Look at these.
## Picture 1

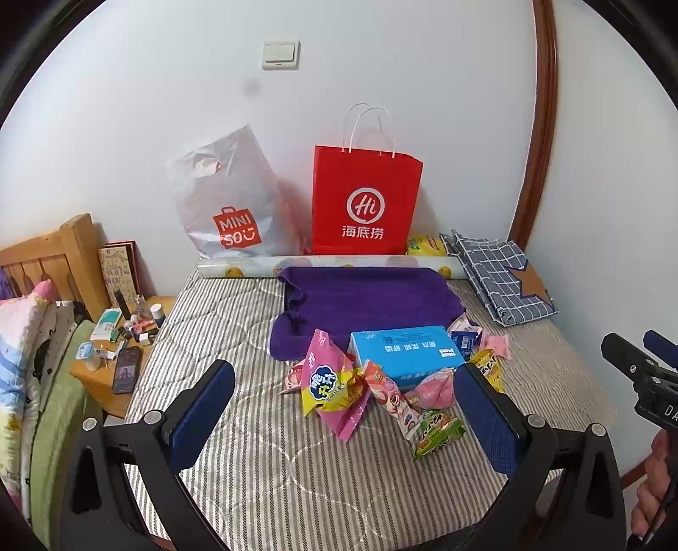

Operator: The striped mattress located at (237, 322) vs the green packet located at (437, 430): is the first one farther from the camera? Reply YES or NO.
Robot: YES
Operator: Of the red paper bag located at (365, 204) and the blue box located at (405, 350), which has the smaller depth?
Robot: The blue box
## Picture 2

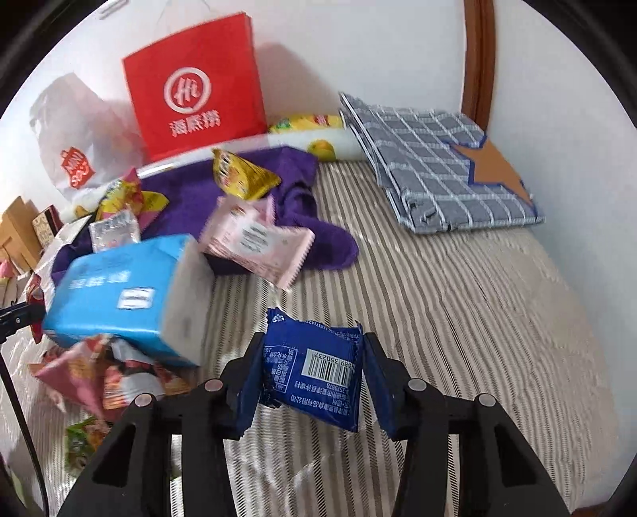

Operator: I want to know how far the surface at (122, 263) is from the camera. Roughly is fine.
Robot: ~140 mm
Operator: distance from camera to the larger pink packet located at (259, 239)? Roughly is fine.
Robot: ~166 mm
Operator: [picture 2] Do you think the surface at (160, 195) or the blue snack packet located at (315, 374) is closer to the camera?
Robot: The blue snack packet located at (315, 374)
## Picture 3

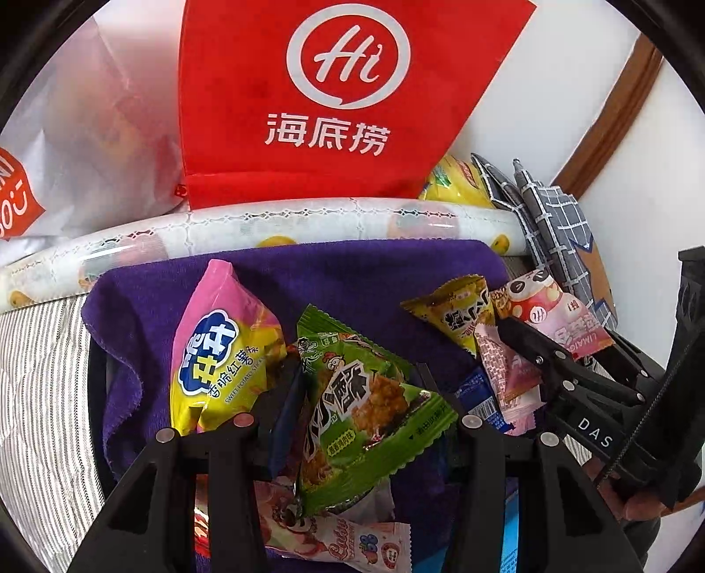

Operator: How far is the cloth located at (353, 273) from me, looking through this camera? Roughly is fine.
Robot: ~207 mm
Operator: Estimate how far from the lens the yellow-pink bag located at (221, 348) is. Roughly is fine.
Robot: ~99 mm
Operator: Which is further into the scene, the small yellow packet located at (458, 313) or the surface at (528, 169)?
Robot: The surface at (528, 169)
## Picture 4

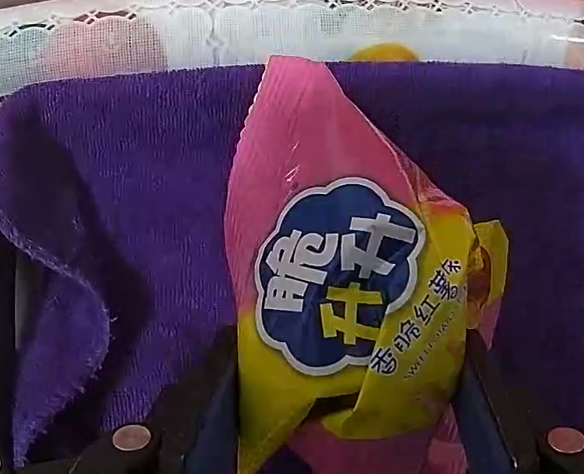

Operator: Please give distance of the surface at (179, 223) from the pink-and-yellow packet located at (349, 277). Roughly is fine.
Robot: ~86 mm
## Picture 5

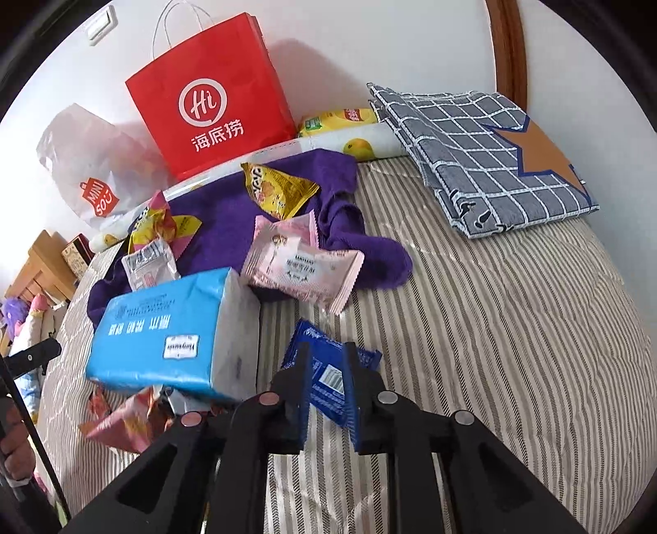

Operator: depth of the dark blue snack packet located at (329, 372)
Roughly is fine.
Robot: ~153 mm
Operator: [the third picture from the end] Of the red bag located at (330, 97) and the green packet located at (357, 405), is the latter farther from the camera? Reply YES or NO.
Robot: NO
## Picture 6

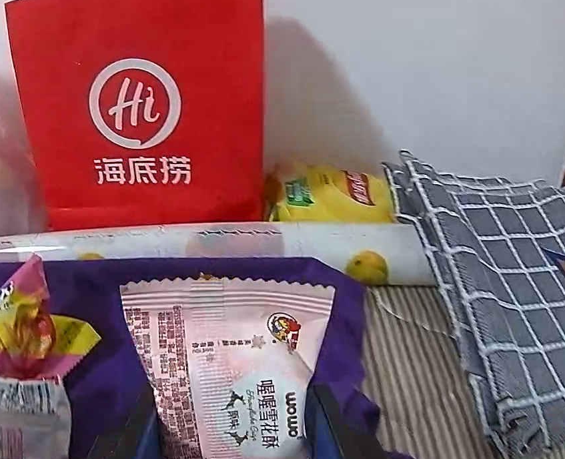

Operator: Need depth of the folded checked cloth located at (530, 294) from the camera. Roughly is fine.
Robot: ~328 mm
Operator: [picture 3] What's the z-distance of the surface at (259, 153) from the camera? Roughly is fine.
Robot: ~175 mm
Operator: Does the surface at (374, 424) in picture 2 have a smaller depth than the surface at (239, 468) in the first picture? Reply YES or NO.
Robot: YES
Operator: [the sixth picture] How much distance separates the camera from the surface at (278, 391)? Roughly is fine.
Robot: ~104 mm
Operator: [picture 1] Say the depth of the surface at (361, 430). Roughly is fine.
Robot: ~300 mm
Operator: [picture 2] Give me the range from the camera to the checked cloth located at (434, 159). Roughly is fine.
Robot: ~288 mm
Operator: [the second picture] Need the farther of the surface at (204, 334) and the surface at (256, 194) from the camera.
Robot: The surface at (256, 194)
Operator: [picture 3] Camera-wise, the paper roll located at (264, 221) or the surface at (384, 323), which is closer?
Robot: The paper roll located at (264, 221)
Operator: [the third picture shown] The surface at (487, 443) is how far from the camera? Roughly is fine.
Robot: ~63 mm
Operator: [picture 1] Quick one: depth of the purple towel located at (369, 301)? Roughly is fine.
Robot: ~524 mm
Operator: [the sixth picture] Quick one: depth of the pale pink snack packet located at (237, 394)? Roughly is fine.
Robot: ~101 mm
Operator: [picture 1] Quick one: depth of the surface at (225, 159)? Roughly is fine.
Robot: ~387 mm
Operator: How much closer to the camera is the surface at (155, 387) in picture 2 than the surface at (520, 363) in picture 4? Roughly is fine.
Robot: 54 mm
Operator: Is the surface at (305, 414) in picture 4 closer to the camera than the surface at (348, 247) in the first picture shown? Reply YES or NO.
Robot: YES
